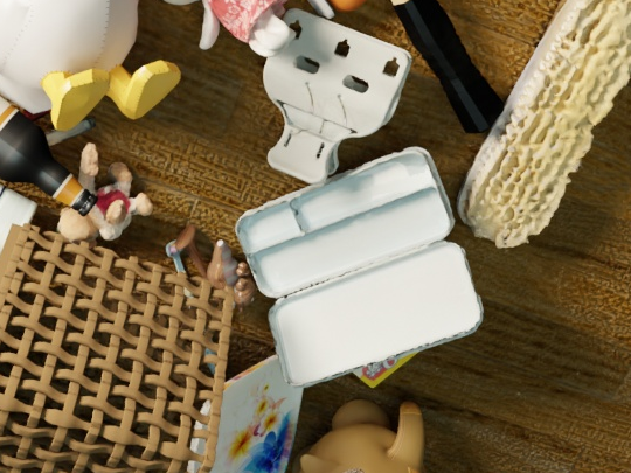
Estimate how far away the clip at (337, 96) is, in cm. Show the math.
Opposite edges: (351, 28), (293, 177)
Real span: about 14.7 cm
Apparent span = sqrt((351 - 293)^2 + (177 - 28)^2) = 160 px
Focal length: about 1070 px
Distance = focal length * real span / apparent span = 1070 * 14.7 / 160 = 98.3 cm
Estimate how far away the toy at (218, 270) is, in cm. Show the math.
Opposite edges: (178, 235), (256, 292)
Real span: about 9.6 cm
Apparent span = sqrt((256 - 178)^2 + (292 - 235)^2) = 97 px
Distance = focal length * real span / apparent span = 1070 * 9.6 / 97 = 105.9 cm
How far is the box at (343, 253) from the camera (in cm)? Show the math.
Opposite edges: (254, 278), (452, 212)
Real span: about 19.8 cm
Apparent span = sqrt((452 - 254)^2 + (278 - 212)^2) = 209 px
Distance = focal length * real span / apparent span = 1070 * 19.8 / 209 = 101.4 cm
